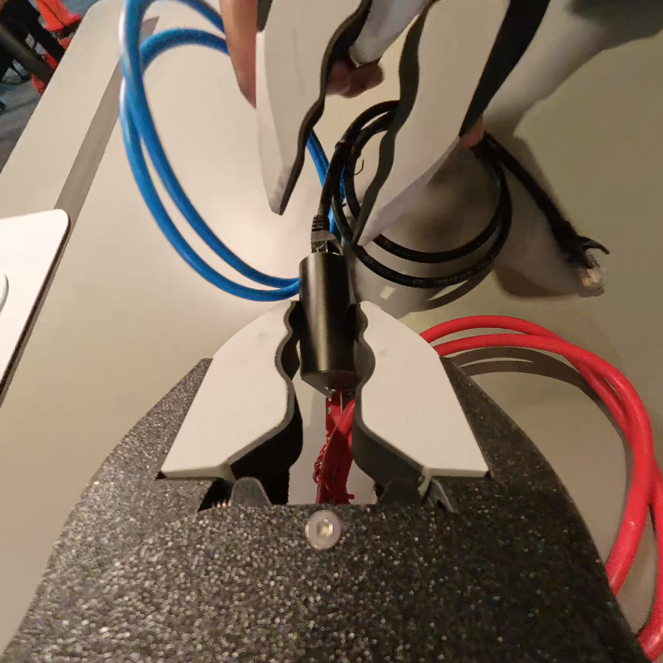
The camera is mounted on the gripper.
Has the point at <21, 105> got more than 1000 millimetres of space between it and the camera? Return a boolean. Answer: True
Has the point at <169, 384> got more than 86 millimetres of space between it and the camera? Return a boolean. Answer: True
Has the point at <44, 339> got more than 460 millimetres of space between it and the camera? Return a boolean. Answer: False
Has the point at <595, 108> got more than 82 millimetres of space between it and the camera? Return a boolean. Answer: True
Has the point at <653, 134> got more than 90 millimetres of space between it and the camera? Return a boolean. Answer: True
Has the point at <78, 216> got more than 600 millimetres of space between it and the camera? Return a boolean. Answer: False
